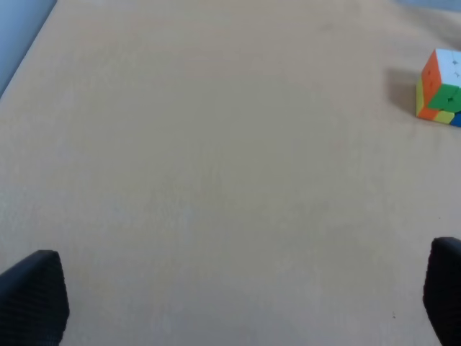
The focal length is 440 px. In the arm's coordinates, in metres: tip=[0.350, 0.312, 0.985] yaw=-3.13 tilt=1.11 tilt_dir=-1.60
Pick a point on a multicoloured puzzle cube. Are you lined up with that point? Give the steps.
Multicoloured puzzle cube: pixel (441, 88)
Spot straight below the gripper: below the picture
Gap right in the picture ≈ 0.222 m
Gap up in the picture ≈ 0.292 m
Picture right, in the arm's axes = (cos(yaw), sin(yaw)) = (cos(-3.13), sin(-3.13)) = (-1.000, -0.012)
Picture up, in the arm's axes = (-sin(yaw), cos(yaw)) = (0.012, -1.000)
Move = gap right × picture right + gap up × picture up = 0.222 × (-1.000, -0.012) + 0.292 × (0.012, -1.000) = (-0.218, -0.295) m
New position = tip + move = (0.350, 0.312) + (-0.218, -0.295) = (0.132, 0.017) m
Distance to move = √((-0.218)² + (-0.295)²) = 0.367 m
Lined up (within 0.02 m)? 0.367 ≥ 0.02, so no
